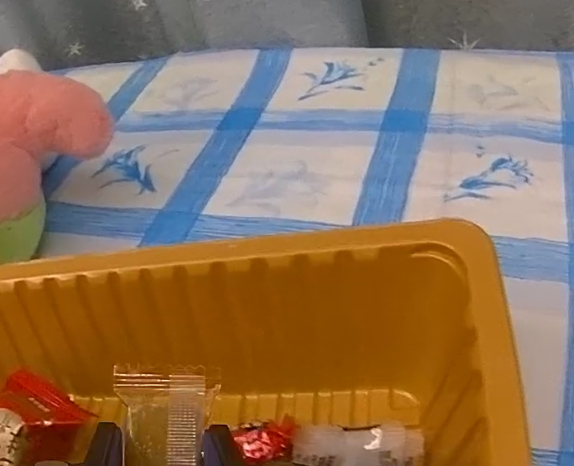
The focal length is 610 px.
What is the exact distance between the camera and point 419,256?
0.712 ft

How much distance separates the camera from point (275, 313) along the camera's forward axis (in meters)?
0.24

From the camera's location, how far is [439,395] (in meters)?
0.21

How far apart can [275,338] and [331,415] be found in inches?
1.57

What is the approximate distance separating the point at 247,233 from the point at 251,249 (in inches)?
4.37

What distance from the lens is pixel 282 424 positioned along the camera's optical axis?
22.3 cm

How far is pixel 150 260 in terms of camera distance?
23.6cm

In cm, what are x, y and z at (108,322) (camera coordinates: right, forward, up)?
(-7.4, 24.8, -3.7)

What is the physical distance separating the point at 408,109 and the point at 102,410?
26.8cm

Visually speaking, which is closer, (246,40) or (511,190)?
(511,190)

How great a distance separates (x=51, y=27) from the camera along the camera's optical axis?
620 millimetres

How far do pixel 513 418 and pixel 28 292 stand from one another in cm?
19.6

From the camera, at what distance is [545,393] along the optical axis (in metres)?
0.23

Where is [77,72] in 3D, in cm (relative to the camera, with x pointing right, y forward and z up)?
(-19.9, 57.0, 16.1)

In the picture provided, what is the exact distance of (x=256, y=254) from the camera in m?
0.23

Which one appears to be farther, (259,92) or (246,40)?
(246,40)

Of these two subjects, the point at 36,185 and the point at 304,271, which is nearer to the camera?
the point at 304,271
